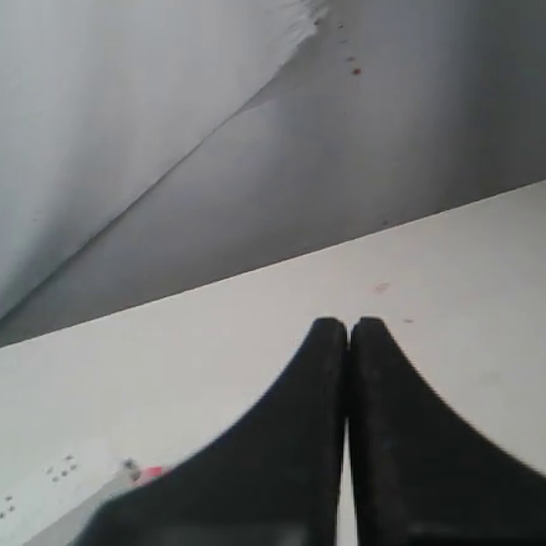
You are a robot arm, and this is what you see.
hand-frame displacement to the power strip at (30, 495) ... left 209 millimeters, down 248 millimeters, forward 232 millimeters
